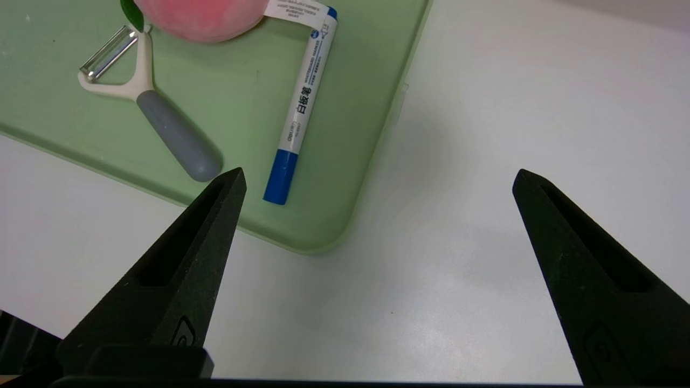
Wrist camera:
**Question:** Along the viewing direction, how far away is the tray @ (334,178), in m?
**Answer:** Approximately 0.257 meters.

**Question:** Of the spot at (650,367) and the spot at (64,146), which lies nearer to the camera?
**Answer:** The spot at (650,367).

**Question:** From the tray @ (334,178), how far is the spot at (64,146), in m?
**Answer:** Approximately 0.229 meters.

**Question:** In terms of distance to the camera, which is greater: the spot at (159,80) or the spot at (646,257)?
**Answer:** The spot at (159,80).

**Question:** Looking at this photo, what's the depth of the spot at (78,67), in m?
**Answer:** Approximately 0.288 meters.

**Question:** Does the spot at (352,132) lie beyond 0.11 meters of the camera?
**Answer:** Yes.

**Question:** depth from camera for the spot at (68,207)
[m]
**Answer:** Approximately 0.287 meters.

